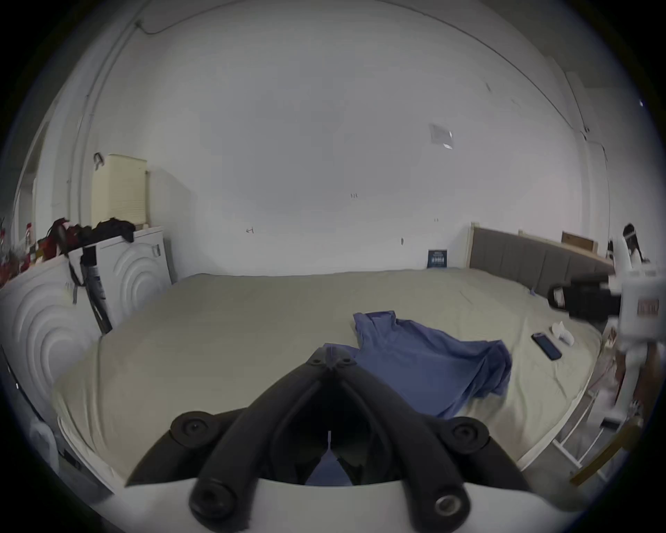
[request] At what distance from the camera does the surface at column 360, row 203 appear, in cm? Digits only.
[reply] 115.9
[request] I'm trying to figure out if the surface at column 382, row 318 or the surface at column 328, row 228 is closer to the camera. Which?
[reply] surface at column 382, row 318
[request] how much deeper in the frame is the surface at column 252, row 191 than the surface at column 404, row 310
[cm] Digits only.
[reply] 34.7
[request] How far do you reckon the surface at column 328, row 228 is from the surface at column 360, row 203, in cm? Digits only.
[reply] 25.1
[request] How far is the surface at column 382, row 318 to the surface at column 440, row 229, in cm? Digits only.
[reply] 103.6
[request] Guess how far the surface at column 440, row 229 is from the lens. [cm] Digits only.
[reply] 127.3
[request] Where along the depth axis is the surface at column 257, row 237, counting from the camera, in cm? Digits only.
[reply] 113.5
